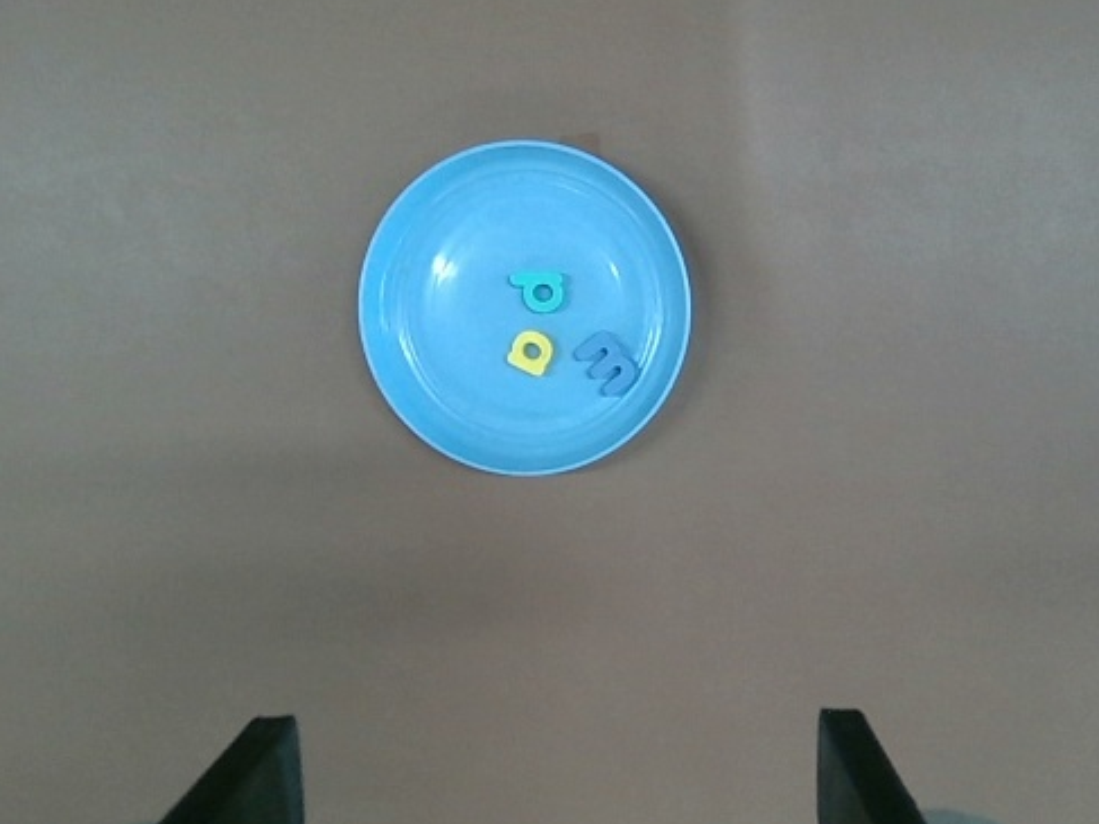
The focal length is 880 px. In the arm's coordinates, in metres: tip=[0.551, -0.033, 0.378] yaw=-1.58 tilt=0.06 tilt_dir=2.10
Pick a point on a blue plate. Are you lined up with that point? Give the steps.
Blue plate: at (508, 208)
Where the gripper would land: (631, 430)
Error right in the image ≈ -0.072 m
Error up in the image ≈ 0.134 m
Image right, in the arm's axes = (cos(yaw), sin(yaw)) = (cos(-1.58), sin(-1.58)) = (-0.009, -1.000)
Image up, in the arm's axes = (-sin(yaw), cos(yaw)) = (1.000, -0.009)
Move = error right × image right + error up × image up = -0.072 × (-0.009, -1.000) + 0.134 × (1.000, -0.009) = (0.135, 0.071) m
New position = tip + move = (0.551, -0.033) + (0.135, 0.071) = (0.686, 0.038) m
Length of the move = √(0.135² + 0.071²) = 0.153 m
Lined up (within 0.02 m)? 0.153 ≥ 0.02, so no
